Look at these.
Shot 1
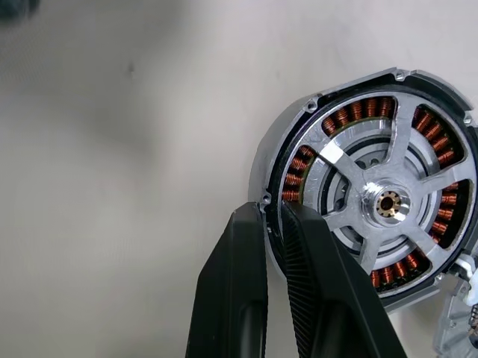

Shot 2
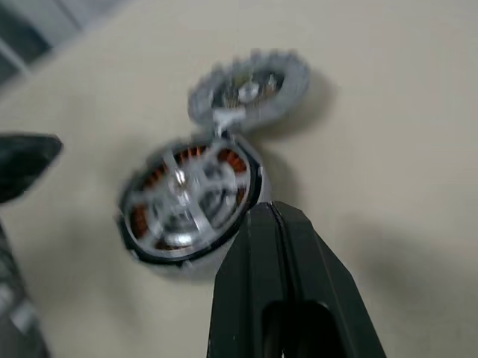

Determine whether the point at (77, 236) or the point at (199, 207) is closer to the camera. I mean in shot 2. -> the point at (199, 207)
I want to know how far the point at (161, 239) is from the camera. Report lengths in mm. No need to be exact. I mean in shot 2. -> 168 mm
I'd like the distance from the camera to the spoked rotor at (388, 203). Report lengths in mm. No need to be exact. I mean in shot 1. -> 106 mm
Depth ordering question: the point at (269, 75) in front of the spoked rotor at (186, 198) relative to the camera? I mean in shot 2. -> no
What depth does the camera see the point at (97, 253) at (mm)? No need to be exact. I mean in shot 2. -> 209 mm
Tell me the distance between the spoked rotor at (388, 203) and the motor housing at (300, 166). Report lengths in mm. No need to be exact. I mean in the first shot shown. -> 34 mm
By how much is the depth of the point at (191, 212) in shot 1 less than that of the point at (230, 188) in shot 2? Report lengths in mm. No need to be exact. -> 57 mm
